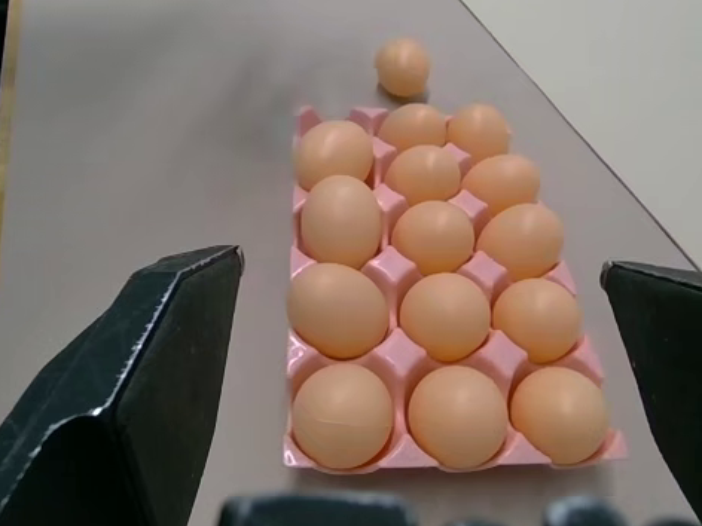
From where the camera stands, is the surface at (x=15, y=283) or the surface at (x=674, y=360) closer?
the surface at (x=674, y=360)

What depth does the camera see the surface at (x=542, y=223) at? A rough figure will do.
291 mm

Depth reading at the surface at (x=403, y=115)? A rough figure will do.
349 mm

